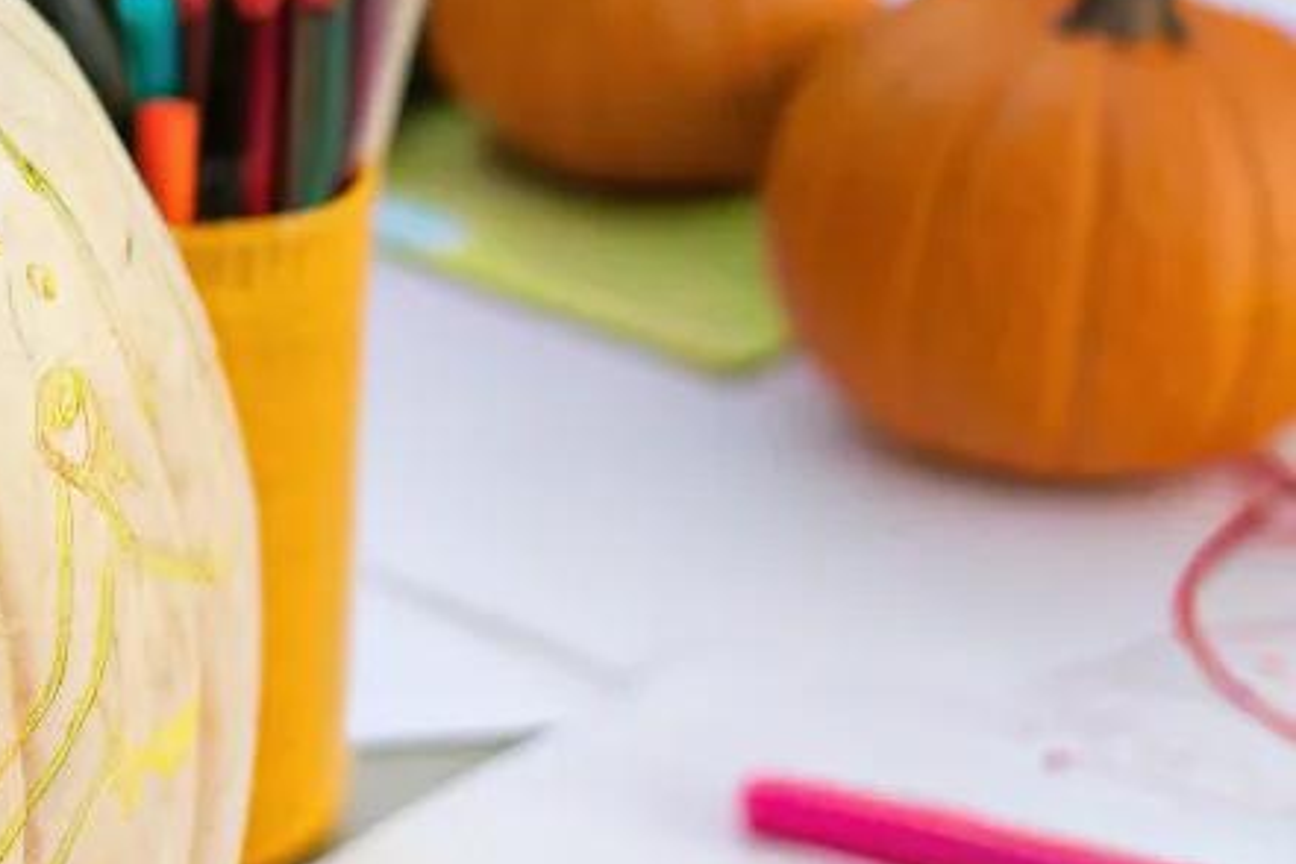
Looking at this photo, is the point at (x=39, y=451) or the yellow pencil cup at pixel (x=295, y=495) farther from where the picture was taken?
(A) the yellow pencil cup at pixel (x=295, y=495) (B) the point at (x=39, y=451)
(A)
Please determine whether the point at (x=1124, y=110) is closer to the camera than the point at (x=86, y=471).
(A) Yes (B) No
(B)
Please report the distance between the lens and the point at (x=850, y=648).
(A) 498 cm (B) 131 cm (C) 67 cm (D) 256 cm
(B)
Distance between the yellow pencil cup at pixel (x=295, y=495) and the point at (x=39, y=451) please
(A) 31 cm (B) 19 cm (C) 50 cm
(B)
